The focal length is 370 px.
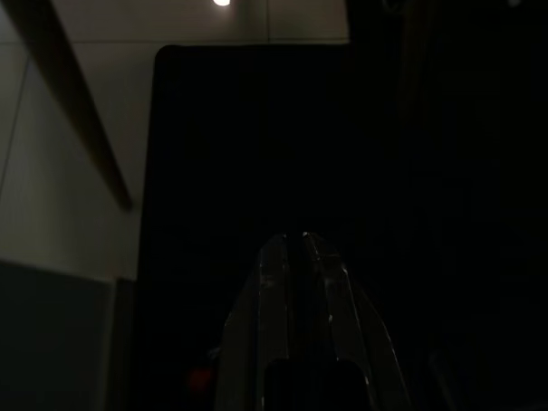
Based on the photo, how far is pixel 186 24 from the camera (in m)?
0.937

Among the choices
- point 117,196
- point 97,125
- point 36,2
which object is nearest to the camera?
point 36,2

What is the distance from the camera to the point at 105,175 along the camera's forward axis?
67.8cm

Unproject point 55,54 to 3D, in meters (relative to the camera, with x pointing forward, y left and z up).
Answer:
(0.435, 0.258, 0.179)

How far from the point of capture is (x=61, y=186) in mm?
823

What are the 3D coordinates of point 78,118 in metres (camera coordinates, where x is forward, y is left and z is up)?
(0.530, 0.281, 0.126)

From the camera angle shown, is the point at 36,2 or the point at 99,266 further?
the point at 99,266

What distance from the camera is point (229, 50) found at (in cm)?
91.2

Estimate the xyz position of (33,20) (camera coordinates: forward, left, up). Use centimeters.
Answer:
(38.9, 25.6, 19.6)

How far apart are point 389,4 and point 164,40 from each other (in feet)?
1.841

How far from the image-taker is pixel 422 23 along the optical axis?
0.583 metres

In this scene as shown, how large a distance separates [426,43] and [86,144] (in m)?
0.587

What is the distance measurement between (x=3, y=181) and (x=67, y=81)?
505mm

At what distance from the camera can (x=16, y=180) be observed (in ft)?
2.718

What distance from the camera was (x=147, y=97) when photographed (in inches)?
34.70

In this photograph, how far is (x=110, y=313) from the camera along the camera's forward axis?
0.673 metres

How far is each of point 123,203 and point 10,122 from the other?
0.364 m

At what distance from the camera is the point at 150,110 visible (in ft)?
2.854

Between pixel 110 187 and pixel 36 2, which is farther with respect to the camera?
pixel 110 187

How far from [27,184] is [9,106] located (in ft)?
0.698

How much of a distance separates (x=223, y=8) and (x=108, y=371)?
0.866 metres

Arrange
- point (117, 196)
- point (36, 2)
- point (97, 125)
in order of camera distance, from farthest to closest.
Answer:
point (117, 196) > point (97, 125) > point (36, 2)
